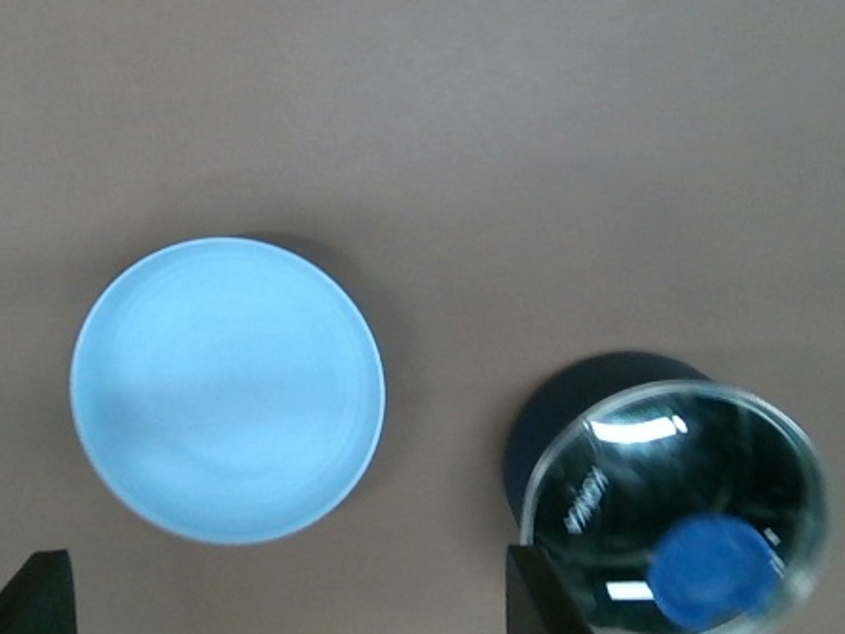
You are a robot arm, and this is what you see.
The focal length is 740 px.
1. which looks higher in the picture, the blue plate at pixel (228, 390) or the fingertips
the blue plate at pixel (228, 390)
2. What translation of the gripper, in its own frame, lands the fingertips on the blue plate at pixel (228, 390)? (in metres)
left: 0.058 m; down: 0.040 m; forward: 0.316 m
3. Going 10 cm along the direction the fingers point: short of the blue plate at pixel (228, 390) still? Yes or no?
yes
